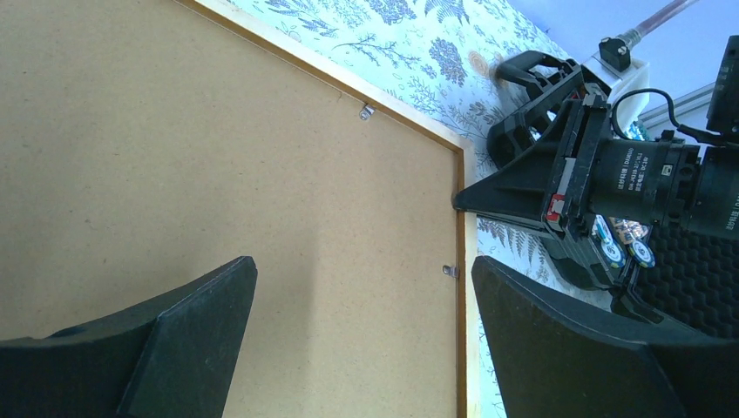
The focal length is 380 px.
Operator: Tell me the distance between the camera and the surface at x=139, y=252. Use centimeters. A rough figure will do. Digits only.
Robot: 19
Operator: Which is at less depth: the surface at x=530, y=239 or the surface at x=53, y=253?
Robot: surface at x=53, y=253
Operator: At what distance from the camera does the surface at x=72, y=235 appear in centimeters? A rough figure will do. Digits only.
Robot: 17
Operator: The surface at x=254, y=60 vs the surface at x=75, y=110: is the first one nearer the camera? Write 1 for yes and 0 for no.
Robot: 0
